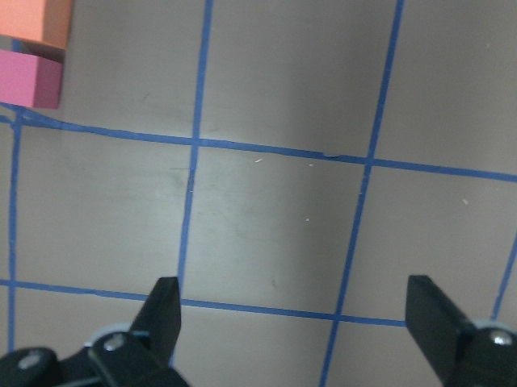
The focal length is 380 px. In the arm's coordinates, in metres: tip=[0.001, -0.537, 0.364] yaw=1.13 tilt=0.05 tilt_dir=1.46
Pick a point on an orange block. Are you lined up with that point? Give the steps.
Orange block: pixel (40, 22)
Where the gripper would land: (267, 170)
Gap right in the image ≈ -0.253 m
Gap up in the image ≈ 0.179 m
Image right, in the arm's axes = (cos(yaw), sin(yaw)) = (cos(1.13), sin(1.13)) = (0.427, 0.904)
Image up, in the arm's axes = (-sin(yaw), cos(yaw)) = (-0.904, 0.427)
Move = gap right · image right + gap up · image up = -0.253 · (0.427, 0.904) + 0.179 · (-0.904, 0.427) = (-0.270, -0.152) m
Target = tip + move = (0.001, -0.537) + (-0.270, -0.152) = (-0.269, -0.689) m
Distance to move = √((-0.270)² + (-0.152)²) = 0.310 m
Lined up (within 0.02 m)? 0.310 ≥ 0.02, so no
